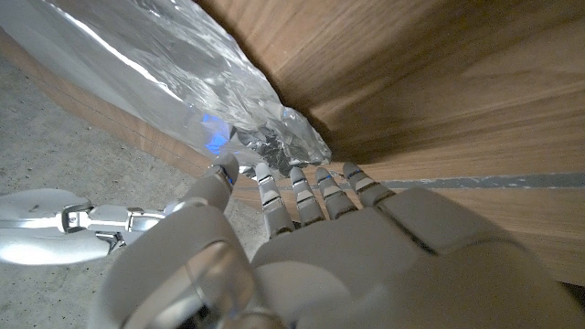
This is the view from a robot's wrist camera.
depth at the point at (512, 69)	9 cm
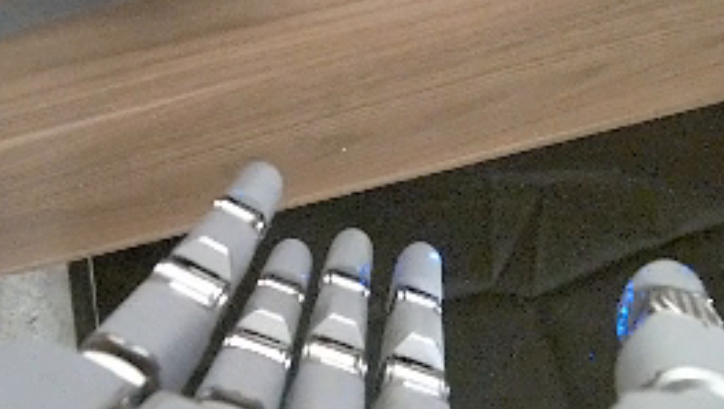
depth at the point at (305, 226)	52 cm
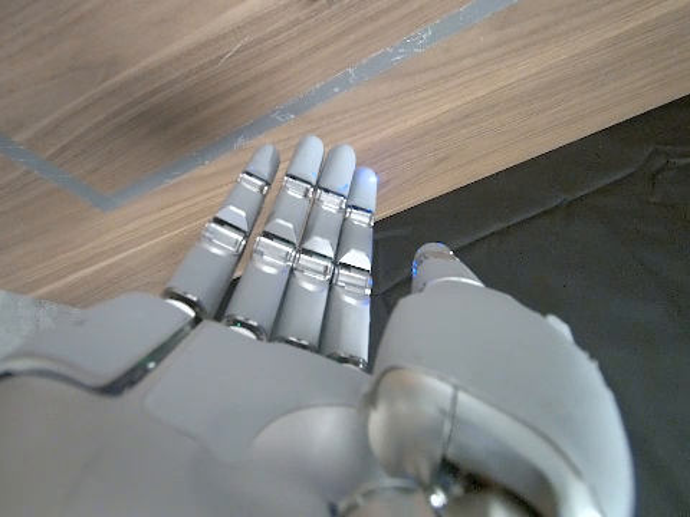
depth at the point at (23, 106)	21 cm
